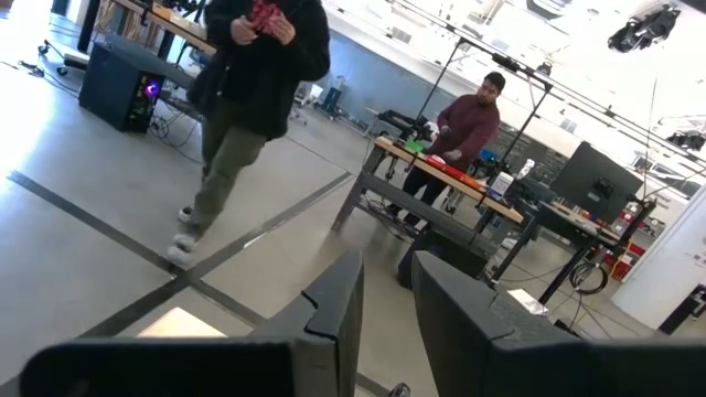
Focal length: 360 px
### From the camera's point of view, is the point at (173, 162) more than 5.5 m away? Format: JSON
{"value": false}

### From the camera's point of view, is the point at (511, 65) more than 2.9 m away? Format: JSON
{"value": true}

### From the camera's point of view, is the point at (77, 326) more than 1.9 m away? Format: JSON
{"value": false}

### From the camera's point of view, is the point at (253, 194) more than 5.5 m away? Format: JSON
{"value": false}

